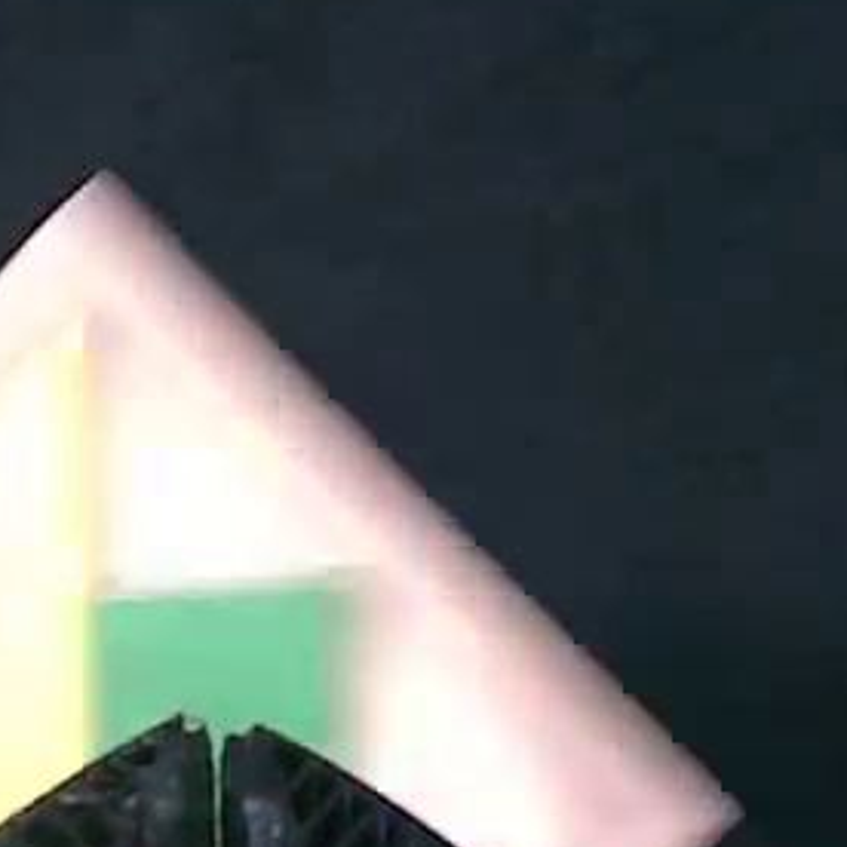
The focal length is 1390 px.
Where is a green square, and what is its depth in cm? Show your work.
Location: (237, 658)
Edges: (96, 662), (345, 669)
Apparent span = sqrt((345 - 96)^2 + (669 - 662)^2) = 249 px
Physical span ≈ 3.4 cm
Distance from the camera = focal length * physical span / apparent span = 1390 * 3.4 / 249 = 19.0 cm
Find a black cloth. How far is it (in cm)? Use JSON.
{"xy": [796, 240], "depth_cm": 18.2}
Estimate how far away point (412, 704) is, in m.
0.191
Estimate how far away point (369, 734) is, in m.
0.193
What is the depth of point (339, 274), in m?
0.182
